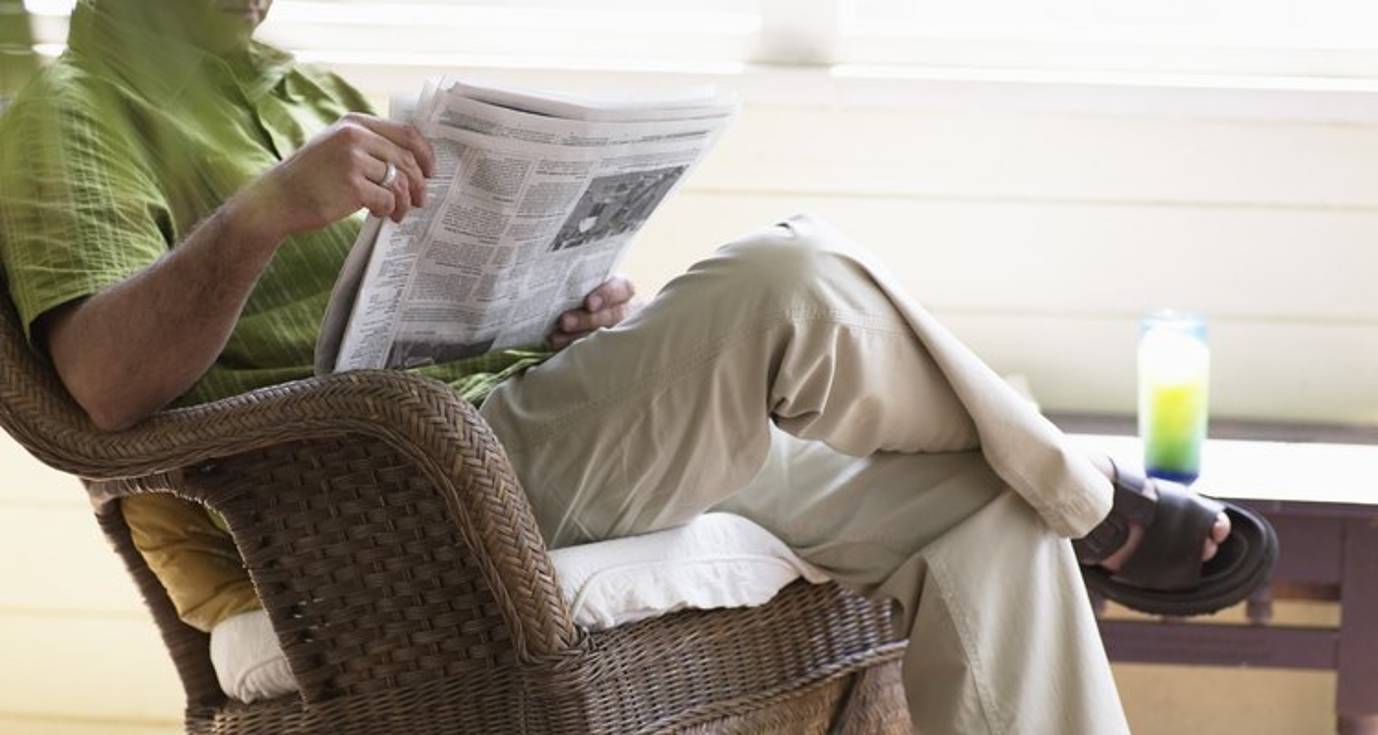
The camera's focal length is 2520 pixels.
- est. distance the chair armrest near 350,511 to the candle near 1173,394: 3.4 feet
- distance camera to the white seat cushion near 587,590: 6.9 feet
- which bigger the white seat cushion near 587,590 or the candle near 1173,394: the white seat cushion
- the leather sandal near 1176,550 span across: 0.4 feet
